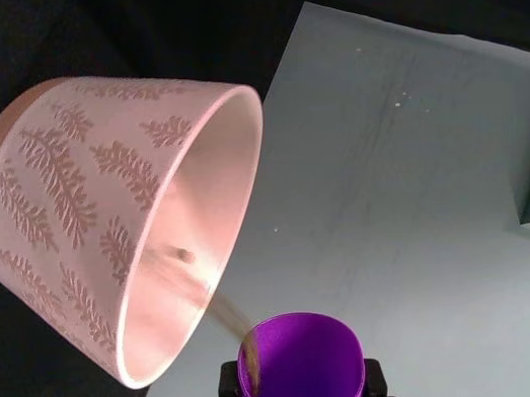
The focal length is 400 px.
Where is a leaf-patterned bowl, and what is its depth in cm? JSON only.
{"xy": [112, 210], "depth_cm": 11.5}
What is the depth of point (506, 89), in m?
0.77
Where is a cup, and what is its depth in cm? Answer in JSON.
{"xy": [303, 392], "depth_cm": 17.5}
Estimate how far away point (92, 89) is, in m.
0.14
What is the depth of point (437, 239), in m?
0.75
